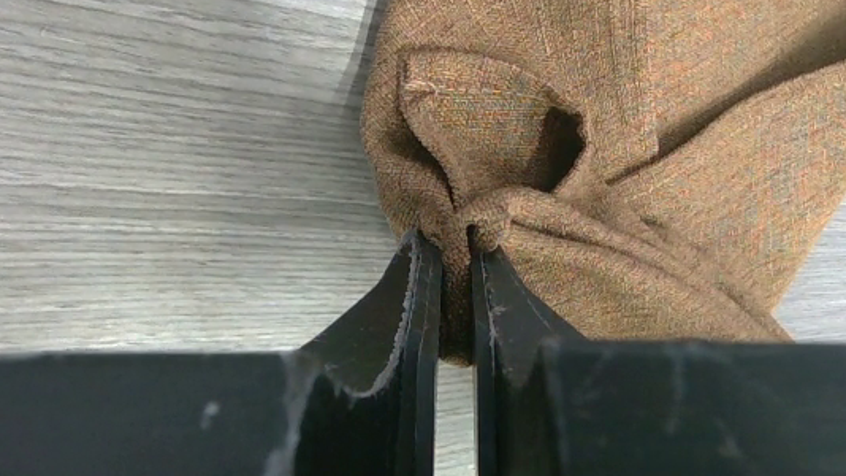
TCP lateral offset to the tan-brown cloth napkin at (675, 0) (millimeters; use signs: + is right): +69
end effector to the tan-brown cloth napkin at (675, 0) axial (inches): 3.2
